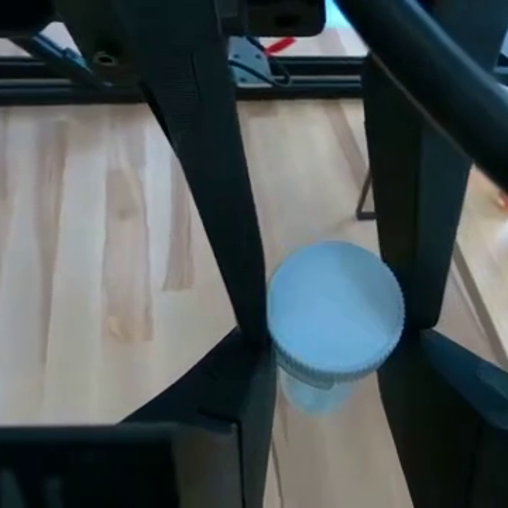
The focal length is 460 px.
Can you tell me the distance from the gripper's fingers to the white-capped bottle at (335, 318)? 26 millimeters
